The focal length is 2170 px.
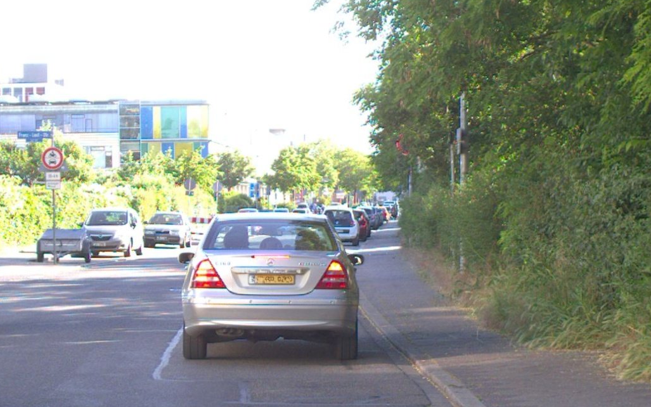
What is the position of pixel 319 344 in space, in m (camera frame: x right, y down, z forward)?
(-0.05, 1.34, 20.72)

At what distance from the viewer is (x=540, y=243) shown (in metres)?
25.7

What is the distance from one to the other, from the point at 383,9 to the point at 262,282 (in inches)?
311

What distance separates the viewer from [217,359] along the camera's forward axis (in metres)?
20.6

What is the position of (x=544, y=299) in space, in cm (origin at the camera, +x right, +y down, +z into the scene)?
(255, 111, 2538)

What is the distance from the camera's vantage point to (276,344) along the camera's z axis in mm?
20729

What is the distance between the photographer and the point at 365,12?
30180mm

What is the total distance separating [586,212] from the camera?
2337 centimetres

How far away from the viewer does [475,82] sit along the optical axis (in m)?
31.4

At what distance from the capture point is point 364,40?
30.4 metres

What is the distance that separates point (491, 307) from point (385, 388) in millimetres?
12228

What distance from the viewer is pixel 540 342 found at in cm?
2136

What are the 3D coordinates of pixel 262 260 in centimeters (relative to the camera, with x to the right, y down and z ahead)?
(-58, 51, 1978)

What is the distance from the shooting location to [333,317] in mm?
19746

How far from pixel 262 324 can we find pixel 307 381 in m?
1.47
